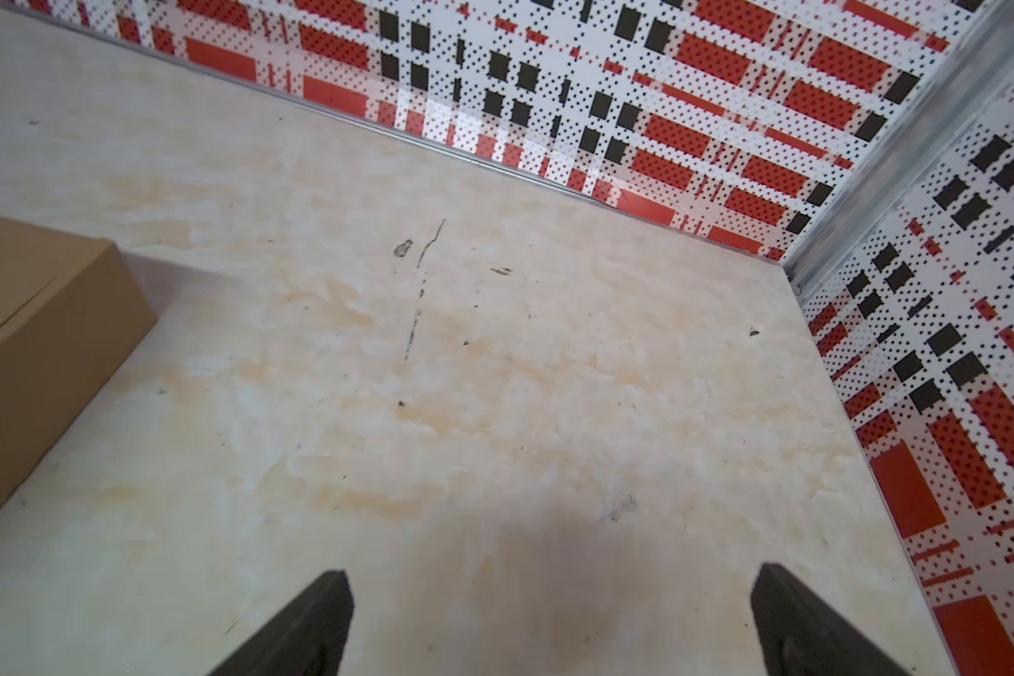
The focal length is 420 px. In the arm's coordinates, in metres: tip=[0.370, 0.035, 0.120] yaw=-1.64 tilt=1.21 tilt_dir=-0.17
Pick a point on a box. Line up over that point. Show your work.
Box: at (65, 337)
Going straight down, the gripper lands at: (470, 672)
Offset right in the picture ~ -0.192 m
Offset up in the picture ~ 0.102 m
Picture right, in the arm's axes = (cos(yaw), sin(yaw)) = (cos(-1.64), sin(-1.64)) = (-0.069, -0.998)
Picture up, in the arm's axes = (-sin(yaw), cos(yaw)) = (0.998, -0.069)
Move = offset right * picture right + offset up * picture up = -0.192 * (-0.069, -0.998) + 0.102 * (0.998, -0.069) = (0.115, 0.185) m
Target = tip + move = (0.370, 0.035) + (0.115, 0.185) = (0.485, 0.220) m
Length of the move = sqrt(0.115**2 + 0.185**2) = 0.218 m
Lined up to begin with (within 0.02 m)? 0.218 >= 0.02, so no
